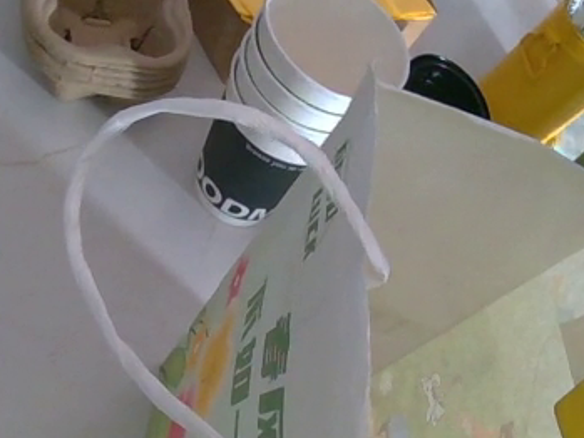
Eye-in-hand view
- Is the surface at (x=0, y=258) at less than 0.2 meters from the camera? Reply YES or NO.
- NO
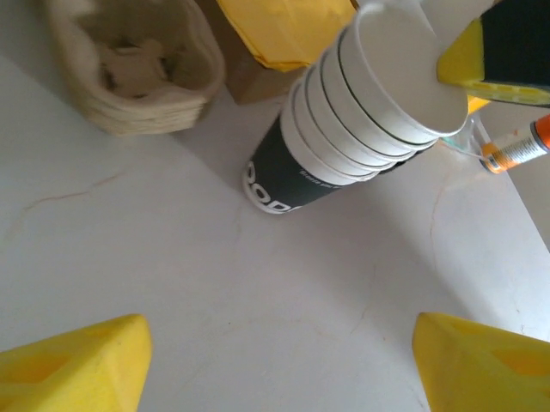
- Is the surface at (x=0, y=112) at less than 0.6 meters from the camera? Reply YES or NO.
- YES
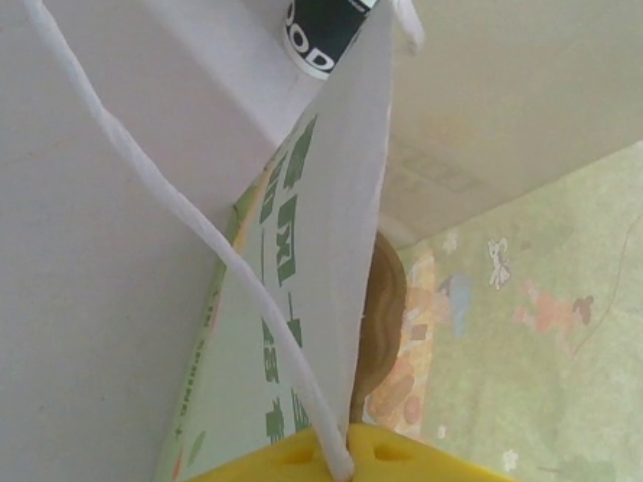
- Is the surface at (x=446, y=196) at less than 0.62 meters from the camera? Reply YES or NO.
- YES
